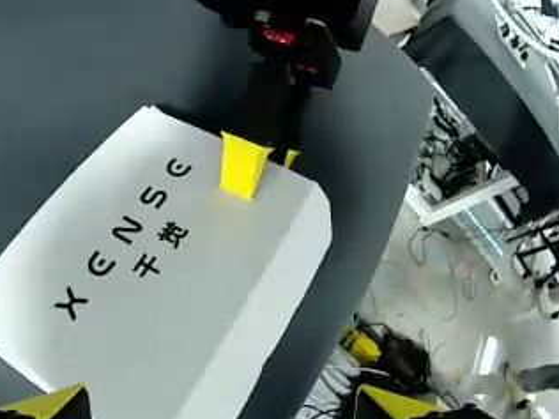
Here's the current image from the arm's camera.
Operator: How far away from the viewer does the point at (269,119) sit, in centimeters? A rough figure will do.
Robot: 19 centimeters.
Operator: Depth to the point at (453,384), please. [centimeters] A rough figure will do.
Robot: 142 centimeters.
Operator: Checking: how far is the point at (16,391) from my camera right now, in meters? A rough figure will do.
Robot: 0.18 meters.
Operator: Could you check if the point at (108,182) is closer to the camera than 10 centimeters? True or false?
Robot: False.
